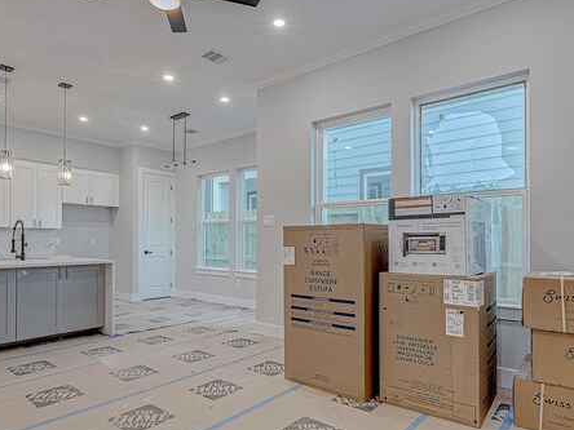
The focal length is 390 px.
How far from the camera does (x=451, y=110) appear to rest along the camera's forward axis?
11.8ft

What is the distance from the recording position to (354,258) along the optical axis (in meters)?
2.80

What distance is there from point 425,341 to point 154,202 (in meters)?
6.30

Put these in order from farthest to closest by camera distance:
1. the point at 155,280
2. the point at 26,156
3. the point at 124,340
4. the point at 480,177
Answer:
1. the point at 155,280
2. the point at 26,156
3. the point at 124,340
4. the point at 480,177

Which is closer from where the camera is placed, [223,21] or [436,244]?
[436,244]

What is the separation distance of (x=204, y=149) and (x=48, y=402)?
5.54 meters

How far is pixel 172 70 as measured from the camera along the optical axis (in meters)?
4.50

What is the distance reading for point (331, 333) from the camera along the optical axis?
2.87 m

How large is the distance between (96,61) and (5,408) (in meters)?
3.46

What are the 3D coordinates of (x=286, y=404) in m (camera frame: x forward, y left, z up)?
(2.62, 0.01, -1.33)

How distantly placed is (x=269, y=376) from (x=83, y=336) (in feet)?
8.70

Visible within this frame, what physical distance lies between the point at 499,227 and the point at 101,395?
132 inches

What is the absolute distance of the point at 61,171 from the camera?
15.1ft

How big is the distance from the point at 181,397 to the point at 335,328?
123cm

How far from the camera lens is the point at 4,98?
520cm

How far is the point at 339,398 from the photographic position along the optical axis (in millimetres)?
2749

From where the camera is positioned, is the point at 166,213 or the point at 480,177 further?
the point at 166,213

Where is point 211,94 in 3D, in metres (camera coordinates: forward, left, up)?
(5.24, 1.02, 1.60)

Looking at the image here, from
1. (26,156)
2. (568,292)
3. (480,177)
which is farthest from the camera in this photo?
(26,156)

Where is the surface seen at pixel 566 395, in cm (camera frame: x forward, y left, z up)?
(224, -162, -106)

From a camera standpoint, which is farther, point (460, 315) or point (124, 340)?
point (124, 340)

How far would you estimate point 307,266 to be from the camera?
3079 mm

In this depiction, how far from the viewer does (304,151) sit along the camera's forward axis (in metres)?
4.40
